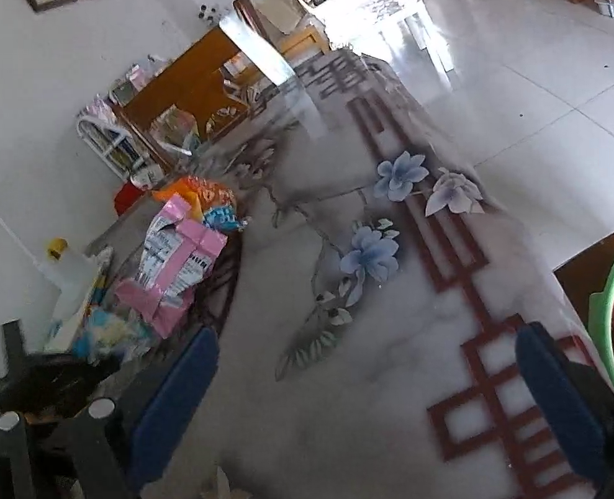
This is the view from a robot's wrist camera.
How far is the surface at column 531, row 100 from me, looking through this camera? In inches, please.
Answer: ~52in
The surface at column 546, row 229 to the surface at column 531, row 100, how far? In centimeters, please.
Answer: ~70cm
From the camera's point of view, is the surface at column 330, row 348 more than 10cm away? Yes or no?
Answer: Yes
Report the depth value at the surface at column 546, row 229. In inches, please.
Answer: ~38in
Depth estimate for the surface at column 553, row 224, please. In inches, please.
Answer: ~38in
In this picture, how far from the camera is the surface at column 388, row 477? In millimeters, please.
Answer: ~188mm
